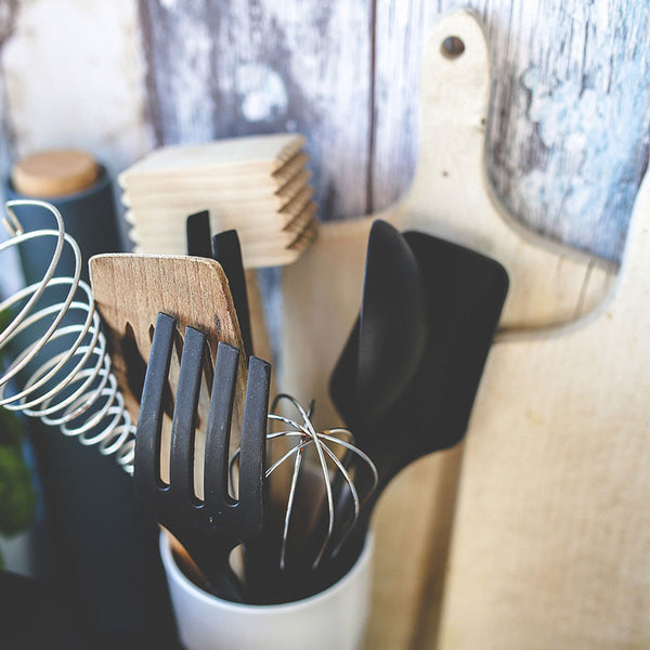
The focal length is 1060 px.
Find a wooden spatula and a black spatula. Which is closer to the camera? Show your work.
Wooden spatula: at (171, 297), depth ≈ 48.7 cm
Black spatula: at (438, 366), depth ≈ 56.7 cm
Comparison: 48.7 < 56.7
Closer: wooden spatula
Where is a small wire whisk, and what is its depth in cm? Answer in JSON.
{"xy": [325, 469], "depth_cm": 49.5}
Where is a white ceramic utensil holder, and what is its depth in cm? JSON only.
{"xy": [273, 621], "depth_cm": 53.7}
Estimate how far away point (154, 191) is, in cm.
55.0
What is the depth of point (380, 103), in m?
0.59
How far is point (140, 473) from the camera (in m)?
0.49
